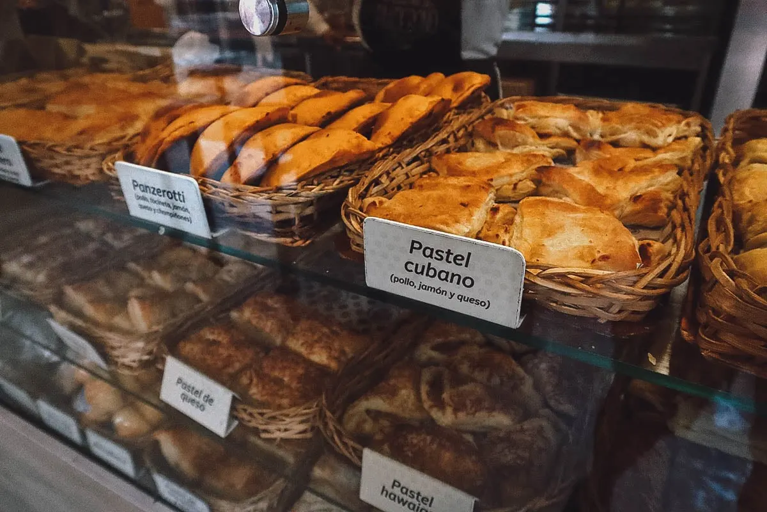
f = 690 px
> Depth reading at the white label sign seen at 445,269?
approx. 501 mm
> Depth reading at the wicker basket seen at 550,278?
approx. 482 mm
> Depth reading at the baked empanada seen at 438,204?
approx. 573 mm
> Depth reading at the golden brown pastry seen at 617,189?
approx. 607 mm
> Before I go further, how long is the white label sign seen at 445,269?
approx. 117 mm
> If you measured straight from the wicker basket seen at 550,278 to the golden brown pastry seen at 617,189 with a ruler, what would you get?
approx. 171 mm
> From the image, estimate how long the golden brown pastry seen at 617,189 really is.
approx. 119 mm
